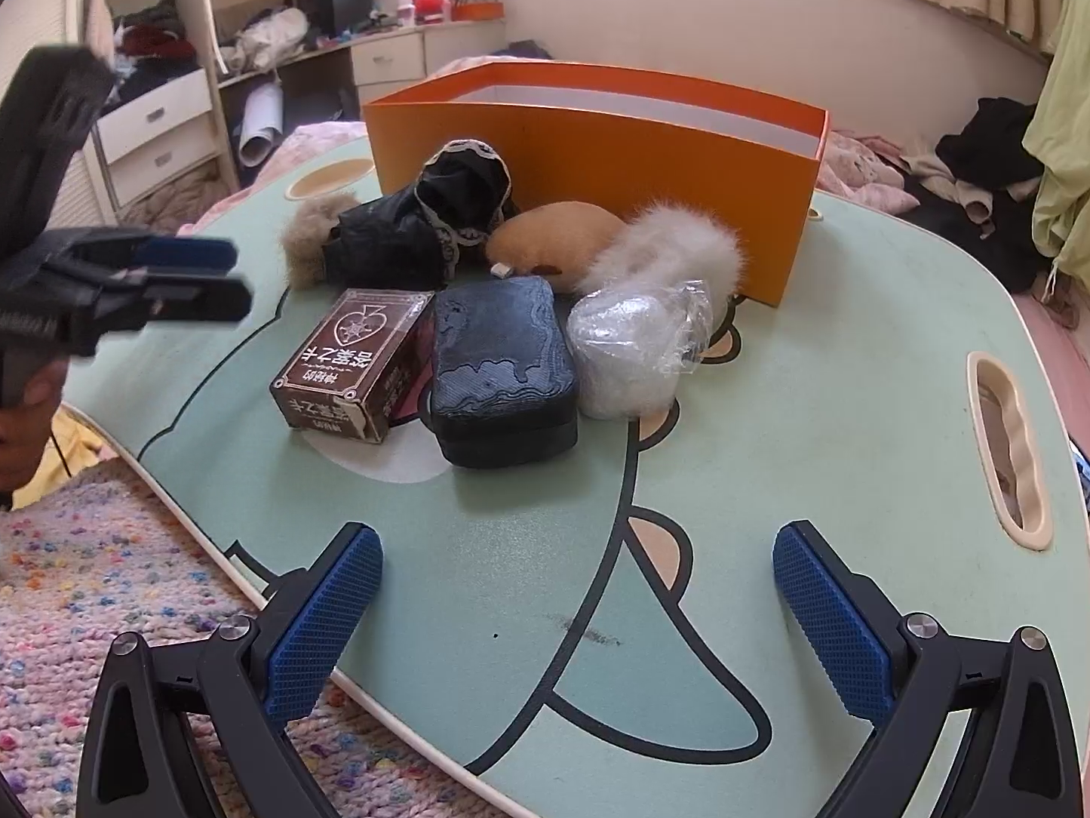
| the dark case grasp width | 38 millimetres. |
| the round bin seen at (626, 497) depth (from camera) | No round bin in this image. |
| sensor-to-open orange box seen at (602, 160) distance | 175 millimetres. |
| pixel of the tan plush | (553, 239) |
| brown fur ball (x, y) | (308, 239) |
